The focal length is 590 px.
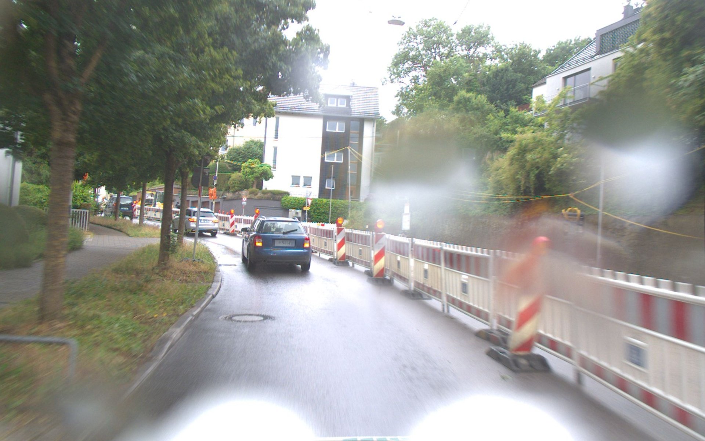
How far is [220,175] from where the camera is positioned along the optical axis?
5858 cm

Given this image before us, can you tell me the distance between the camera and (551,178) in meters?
22.4

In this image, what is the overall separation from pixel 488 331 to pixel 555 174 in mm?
15486

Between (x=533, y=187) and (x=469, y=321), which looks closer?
(x=469, y=321)

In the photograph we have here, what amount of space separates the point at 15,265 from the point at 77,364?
9124 mm

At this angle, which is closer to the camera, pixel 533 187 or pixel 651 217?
pixel 651 217

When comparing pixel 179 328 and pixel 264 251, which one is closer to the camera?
pixel 179 328

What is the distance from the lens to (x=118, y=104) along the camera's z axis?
7.57 meters

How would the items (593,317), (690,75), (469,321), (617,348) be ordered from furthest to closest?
(690,75)
(469,321)
(593,317)
(617,348)

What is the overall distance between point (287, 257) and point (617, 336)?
11.0 meters

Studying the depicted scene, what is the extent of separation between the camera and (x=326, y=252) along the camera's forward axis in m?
19.1

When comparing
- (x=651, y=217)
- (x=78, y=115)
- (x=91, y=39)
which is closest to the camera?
(x=78, y=115)

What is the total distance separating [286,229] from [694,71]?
10139 mm

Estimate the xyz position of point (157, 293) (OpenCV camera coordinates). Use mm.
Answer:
(-3202, 1169, 9455)

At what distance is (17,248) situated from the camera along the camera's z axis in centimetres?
1285

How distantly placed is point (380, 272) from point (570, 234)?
705cm

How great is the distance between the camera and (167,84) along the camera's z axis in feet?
29.6

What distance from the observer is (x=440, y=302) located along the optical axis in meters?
10.7

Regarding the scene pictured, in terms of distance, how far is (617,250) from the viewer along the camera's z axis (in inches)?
721

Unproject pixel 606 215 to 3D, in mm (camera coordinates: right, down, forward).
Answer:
(8058, -29, 19231)

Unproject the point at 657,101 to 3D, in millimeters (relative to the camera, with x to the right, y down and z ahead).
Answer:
(7599, -2799, 15061)

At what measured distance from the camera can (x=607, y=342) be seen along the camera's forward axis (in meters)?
5.17

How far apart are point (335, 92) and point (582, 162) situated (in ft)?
130
